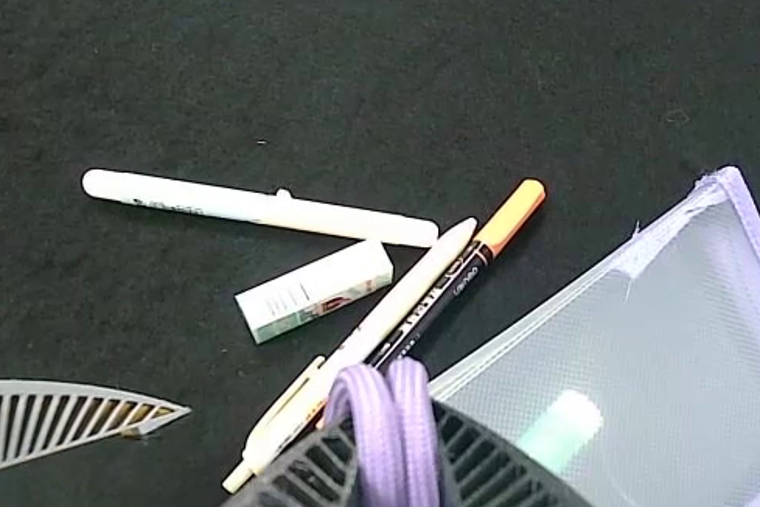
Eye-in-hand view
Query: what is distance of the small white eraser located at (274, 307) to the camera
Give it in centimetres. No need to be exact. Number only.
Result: 27
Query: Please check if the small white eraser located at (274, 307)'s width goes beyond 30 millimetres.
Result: no
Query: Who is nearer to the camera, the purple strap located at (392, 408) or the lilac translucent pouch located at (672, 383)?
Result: purple strap
